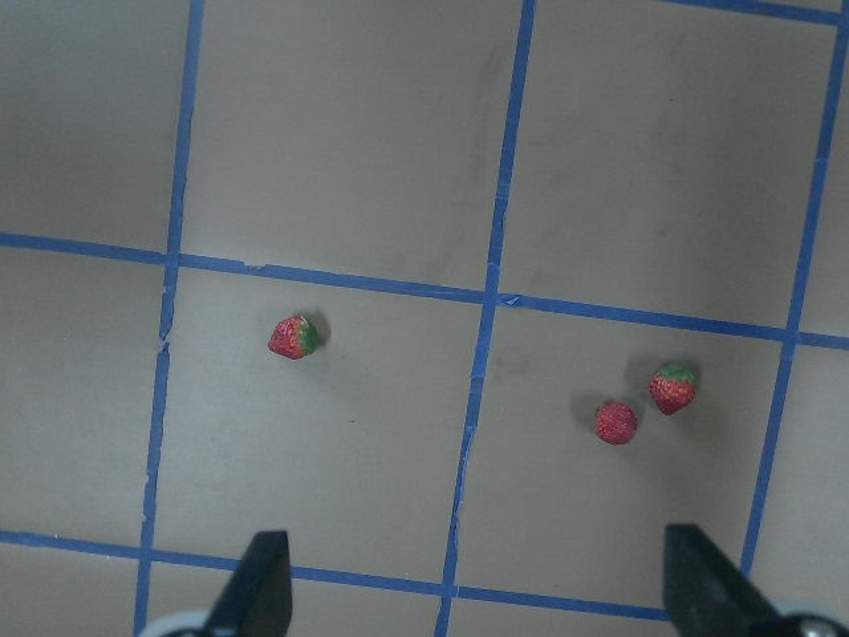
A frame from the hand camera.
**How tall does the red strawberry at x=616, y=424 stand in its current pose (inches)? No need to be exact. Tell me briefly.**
As it sits, the red strawberry at x=616, y=424 is 1 inch tall.

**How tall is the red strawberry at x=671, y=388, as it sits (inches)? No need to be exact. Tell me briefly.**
The red strawberry at x=671, y=388 stands 1 inch high.

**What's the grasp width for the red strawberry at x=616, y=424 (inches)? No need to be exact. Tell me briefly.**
From the image, the width of the red strawberry at x=616, y=424 is estimated at 1 inch.

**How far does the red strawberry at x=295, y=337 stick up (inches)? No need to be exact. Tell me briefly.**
The red strawberry at x=295, y=337 rises 1 inch from the table.

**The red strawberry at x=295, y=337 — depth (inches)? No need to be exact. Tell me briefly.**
The camera sees the red strawberry at x=295, y=337 at a depth of 18 inches.

